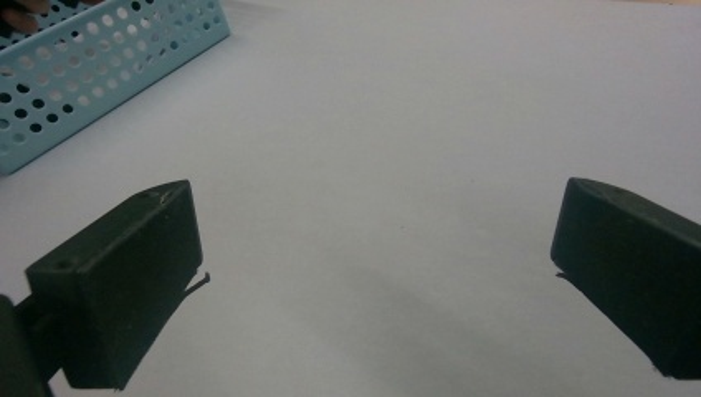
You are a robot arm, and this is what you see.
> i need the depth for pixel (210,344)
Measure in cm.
17.7
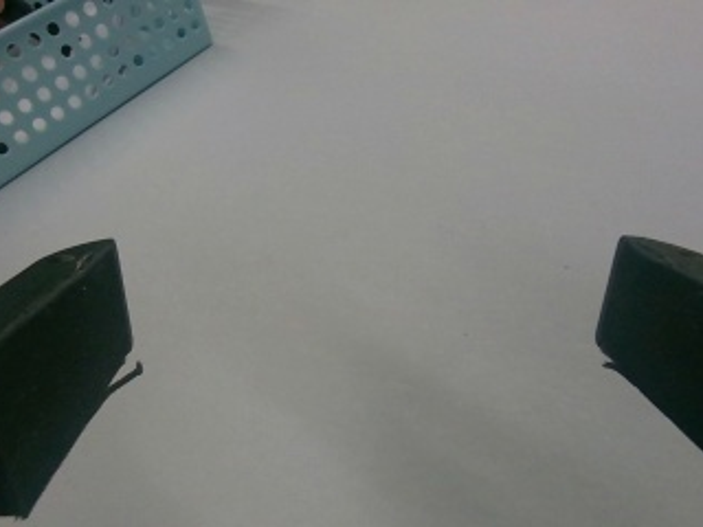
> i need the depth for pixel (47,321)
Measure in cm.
6.3
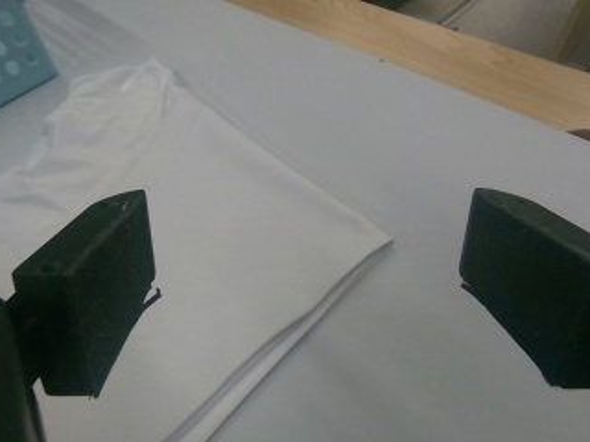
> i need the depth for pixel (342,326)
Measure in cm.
18.6
